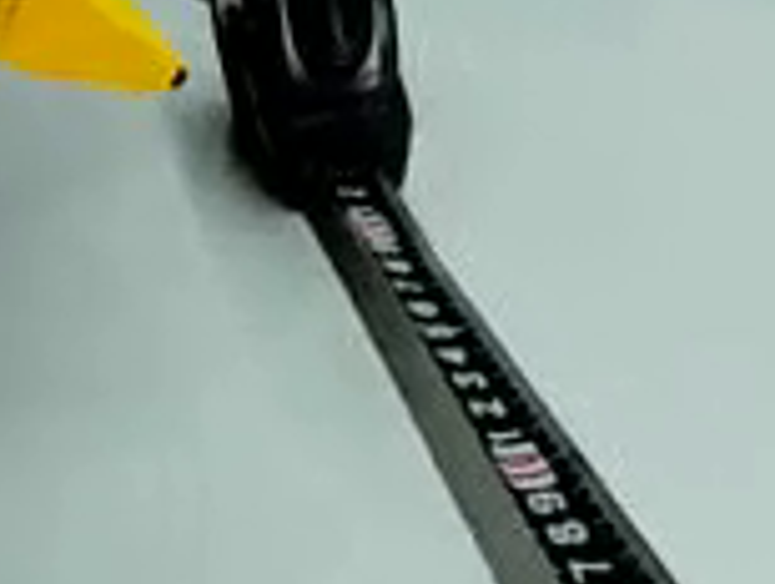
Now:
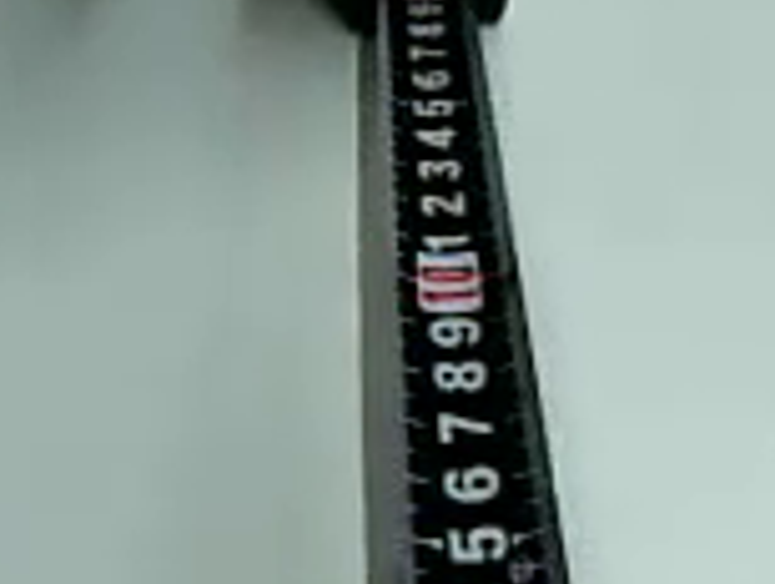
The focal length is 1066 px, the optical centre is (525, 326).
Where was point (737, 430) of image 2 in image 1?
[683, 415]
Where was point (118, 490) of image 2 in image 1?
[258, 565]
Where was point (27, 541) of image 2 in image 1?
out of view
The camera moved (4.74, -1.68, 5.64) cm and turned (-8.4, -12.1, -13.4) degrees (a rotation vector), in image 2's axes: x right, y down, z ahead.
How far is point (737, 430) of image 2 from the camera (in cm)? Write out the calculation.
Same point in image 1: (683, 415)
Lens distortion: small
Without the rotation = (683, 415) rotated by (8.4, 12.1, 13.4) degrees = (913, 323)
Parallax in x = 913 − 737 = 176 px
Pixels from centre = 913 − 525 = 388 px
Depth = (focal length × move right − pixels from centre × move ahead) ÷ parallax = (1066 × 4.74 − 388 × 5.64) ÷ 176 = (5052.84 − 2188.32) ÷ 176 = 2864.52 ÷ 176 = 16.3 cm
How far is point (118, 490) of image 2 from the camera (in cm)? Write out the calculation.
Same point in image 1: (258, 565)
Lens distortion: too large to triangulate
Depth by eye ≈ 15.3 cm
